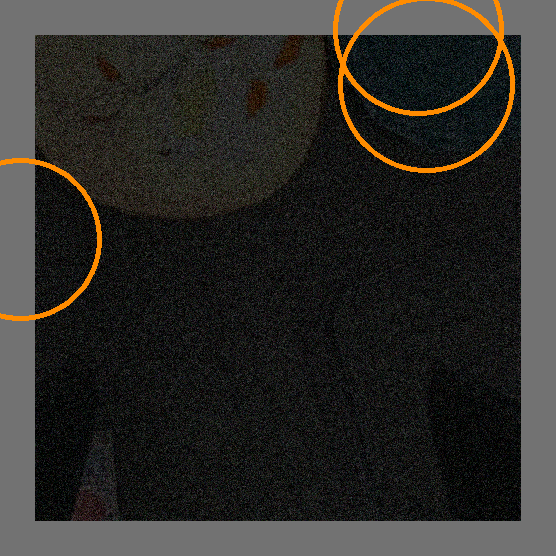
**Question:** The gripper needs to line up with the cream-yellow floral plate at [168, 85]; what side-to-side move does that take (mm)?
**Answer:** Left by 62 mm

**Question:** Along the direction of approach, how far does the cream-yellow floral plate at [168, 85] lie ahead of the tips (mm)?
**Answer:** Approximately 277 mm

